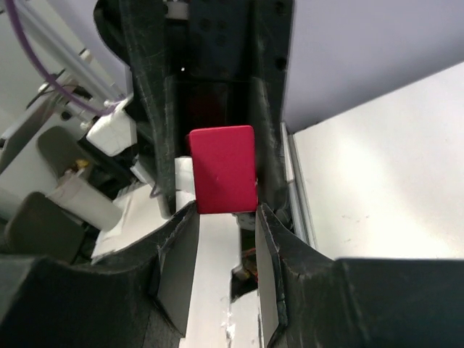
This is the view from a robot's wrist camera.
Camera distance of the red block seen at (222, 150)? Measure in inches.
5.1 inches
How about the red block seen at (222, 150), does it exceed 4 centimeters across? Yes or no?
no
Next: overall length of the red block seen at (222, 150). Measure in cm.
3.9 centimeters
